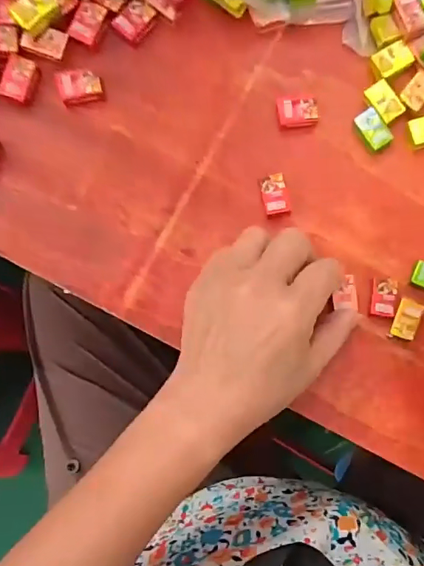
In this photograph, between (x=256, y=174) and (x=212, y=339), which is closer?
(x=212, y=339)

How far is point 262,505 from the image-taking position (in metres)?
0.348

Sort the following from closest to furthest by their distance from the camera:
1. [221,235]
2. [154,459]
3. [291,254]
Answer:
[154,459]
[291,254]
[221,235]

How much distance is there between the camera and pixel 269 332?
0.780ft

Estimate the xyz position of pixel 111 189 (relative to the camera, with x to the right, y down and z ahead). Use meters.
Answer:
(-0.061, -0.054, 0.332)

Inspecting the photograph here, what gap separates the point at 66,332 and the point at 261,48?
11.10 inches

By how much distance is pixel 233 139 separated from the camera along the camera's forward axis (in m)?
0.335

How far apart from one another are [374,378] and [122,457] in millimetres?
167

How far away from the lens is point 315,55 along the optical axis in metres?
0.344

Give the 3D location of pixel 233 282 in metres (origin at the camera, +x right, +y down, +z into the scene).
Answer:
(0.013, 0.002, 0.257)

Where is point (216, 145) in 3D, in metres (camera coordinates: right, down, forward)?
(0.006, -0.084, 0.334)

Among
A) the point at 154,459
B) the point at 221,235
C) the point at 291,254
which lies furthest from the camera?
the point at 221,235

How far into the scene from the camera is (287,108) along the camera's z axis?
328 millimetres

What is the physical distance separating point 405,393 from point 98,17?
0.307 m

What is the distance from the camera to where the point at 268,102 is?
0.339 meters

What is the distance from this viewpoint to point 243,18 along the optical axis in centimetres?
34.3

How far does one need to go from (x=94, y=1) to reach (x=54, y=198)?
12.2cm

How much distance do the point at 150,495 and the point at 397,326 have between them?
184mm

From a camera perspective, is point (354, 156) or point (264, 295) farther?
point (354, 156)

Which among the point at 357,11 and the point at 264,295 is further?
the point at 357,11

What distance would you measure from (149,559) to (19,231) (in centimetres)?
24.5

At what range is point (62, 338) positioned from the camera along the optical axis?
0.455 metres

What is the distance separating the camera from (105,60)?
1.132ft
